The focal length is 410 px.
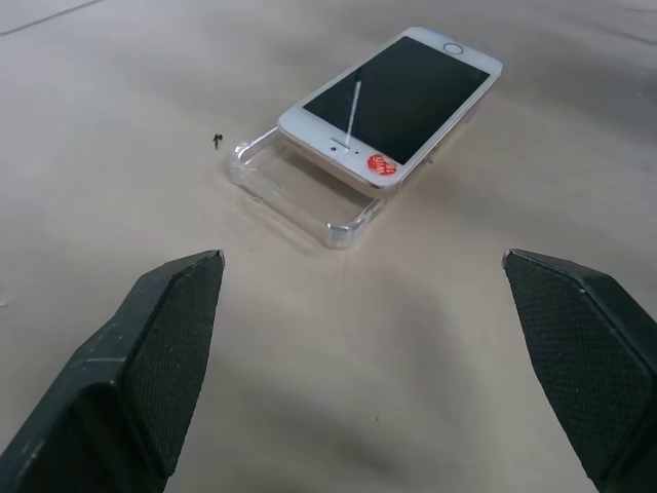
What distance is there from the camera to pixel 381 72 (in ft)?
0.633

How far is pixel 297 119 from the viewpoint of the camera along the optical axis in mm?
166

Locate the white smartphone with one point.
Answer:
(392, 100)

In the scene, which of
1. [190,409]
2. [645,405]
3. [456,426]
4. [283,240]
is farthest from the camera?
[283,240]

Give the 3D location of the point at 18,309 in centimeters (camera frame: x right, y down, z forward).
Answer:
(-9.1, 1.8, 11.7)

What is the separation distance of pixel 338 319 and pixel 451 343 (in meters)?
0.036

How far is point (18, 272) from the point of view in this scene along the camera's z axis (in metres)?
0.124

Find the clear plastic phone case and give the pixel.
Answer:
(298, 191)

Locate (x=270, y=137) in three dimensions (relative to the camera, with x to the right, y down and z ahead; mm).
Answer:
(-26, -49, 177)

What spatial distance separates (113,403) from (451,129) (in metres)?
0.163

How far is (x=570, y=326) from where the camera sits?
7.4 cm

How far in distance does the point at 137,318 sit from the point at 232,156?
0.375 feet

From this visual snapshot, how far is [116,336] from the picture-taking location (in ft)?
0.202

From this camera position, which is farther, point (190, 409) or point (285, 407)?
point (285, 407)

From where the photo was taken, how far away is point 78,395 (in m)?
0.053

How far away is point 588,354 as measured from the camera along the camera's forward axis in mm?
68

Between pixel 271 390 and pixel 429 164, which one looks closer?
pixel 271 390

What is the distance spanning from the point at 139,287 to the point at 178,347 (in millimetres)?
13

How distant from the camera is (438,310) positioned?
0.434 feet
